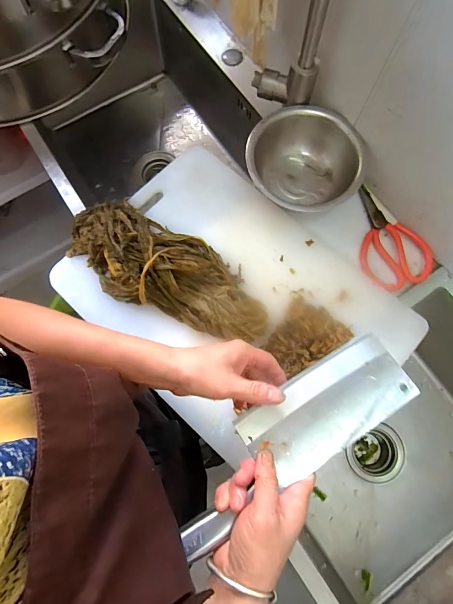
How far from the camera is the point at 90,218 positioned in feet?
1.717

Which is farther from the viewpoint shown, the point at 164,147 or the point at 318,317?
the point at 164,147

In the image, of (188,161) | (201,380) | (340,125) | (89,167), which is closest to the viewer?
(201,380)

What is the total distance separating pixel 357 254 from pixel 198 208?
266 mm

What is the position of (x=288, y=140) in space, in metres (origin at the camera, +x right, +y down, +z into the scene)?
(0.100, -0.261, 0.533)

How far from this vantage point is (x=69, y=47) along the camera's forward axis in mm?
528

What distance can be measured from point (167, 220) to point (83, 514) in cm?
43.1

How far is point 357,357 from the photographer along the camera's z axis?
350mm

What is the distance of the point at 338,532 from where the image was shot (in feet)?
1.892

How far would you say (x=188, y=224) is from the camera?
0.538 metres

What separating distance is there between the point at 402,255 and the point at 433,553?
0.498m

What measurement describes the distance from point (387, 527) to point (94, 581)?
0.568 meters

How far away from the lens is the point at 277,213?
523mm

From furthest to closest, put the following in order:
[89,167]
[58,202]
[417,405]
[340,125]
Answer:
[58,202]
[89,167]
[417,405]
[340,125]

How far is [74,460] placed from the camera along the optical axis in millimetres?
196

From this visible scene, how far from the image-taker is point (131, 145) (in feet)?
2.833

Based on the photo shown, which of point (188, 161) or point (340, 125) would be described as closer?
point (340, 125)

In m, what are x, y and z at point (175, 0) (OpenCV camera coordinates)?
(-0.099, -0.590, 0.645)

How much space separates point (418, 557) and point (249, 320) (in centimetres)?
51.1

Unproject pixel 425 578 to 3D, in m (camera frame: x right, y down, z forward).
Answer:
(0.320, 0.444, 0.531)

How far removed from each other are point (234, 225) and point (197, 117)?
0.409 metres

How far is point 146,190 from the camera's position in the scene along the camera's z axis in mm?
545
